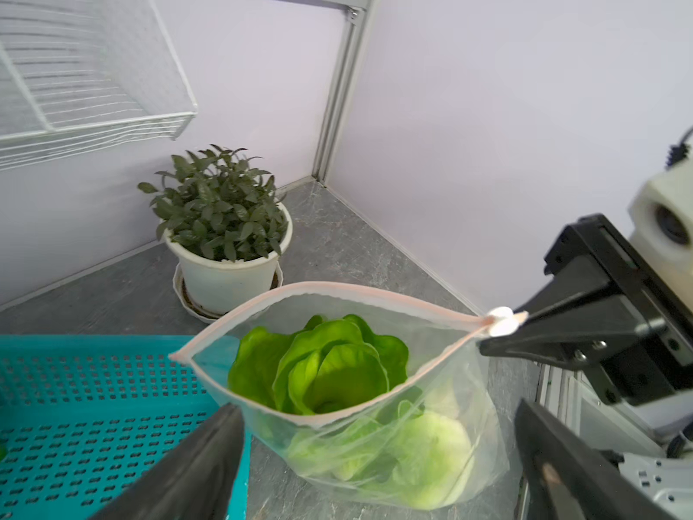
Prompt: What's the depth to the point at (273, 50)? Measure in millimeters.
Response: 524 millimeters

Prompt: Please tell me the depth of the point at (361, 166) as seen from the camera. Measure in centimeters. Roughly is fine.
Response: 75 centimeters

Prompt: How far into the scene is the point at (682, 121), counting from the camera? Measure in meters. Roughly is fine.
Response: 0.38 meters

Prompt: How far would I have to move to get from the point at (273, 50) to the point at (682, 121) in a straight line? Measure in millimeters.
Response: 658 millimeters

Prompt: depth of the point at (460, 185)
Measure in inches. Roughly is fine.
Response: 24 inches

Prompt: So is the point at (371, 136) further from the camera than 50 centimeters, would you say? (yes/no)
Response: yes

